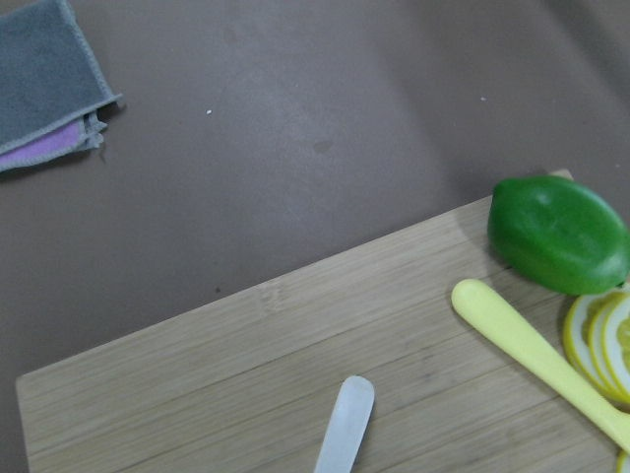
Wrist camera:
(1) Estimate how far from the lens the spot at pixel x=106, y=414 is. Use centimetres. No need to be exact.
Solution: About 23 cm
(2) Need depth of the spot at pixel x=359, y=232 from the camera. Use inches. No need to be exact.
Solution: About 11 in
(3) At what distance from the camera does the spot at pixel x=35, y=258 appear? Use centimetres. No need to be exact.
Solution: About 28 cm
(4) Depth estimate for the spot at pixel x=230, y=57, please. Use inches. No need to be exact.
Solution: About 13 in
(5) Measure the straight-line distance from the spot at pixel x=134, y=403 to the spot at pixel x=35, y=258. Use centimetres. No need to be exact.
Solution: About 12 cm
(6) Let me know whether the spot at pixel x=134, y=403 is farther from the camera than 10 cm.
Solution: Yes
